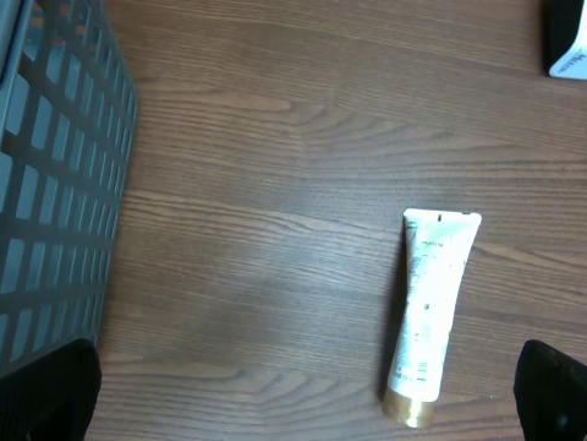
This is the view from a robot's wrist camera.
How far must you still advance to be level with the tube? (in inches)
11.2 inches

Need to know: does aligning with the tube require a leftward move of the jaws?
no

